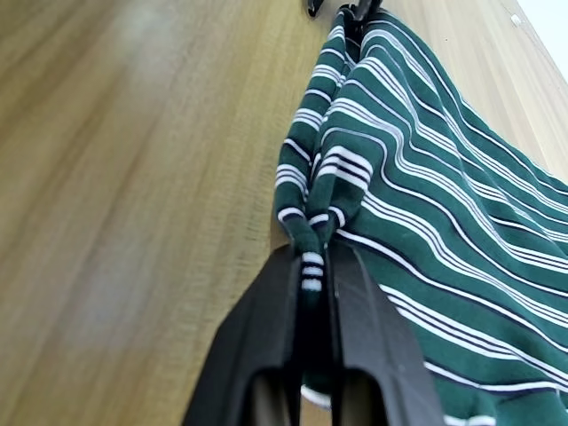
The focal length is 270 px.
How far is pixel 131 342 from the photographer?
0.268 feet

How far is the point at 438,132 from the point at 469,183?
0.129ft

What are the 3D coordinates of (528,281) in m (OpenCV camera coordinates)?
(0.148, 0.033, 0.166)

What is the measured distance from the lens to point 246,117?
126 mm

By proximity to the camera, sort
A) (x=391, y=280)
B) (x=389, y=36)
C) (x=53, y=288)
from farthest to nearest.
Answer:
1. (x=389, y=36)
2. (x=391, y=280)
3. (x=53, y=288)

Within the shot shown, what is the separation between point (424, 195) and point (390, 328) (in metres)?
0.096

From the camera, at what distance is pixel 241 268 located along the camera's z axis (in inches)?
3.98

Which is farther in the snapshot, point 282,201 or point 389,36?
point 389,36

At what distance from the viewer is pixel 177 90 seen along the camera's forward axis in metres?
0.116

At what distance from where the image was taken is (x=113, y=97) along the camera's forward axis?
10.3 cm

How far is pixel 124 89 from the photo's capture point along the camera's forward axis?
0.106 m

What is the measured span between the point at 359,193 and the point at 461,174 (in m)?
0.109

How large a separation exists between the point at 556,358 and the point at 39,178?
0.238 meters

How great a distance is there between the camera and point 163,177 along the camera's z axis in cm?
10.1

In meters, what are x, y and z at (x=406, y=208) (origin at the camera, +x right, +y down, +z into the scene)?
(0.055, -0.009, 0.125)

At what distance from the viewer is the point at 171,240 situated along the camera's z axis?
3.74 inches

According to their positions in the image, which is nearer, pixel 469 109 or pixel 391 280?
pixel 391 280

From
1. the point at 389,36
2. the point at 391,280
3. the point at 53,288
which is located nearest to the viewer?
the point at 53,288

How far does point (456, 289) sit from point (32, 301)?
0.510 feet

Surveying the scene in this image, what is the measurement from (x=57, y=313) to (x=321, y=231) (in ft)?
0.267

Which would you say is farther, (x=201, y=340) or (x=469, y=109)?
(x=469, y=109)

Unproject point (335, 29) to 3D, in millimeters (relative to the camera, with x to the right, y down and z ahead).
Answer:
(30, -125, 169)

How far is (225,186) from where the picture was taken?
4.30 inches
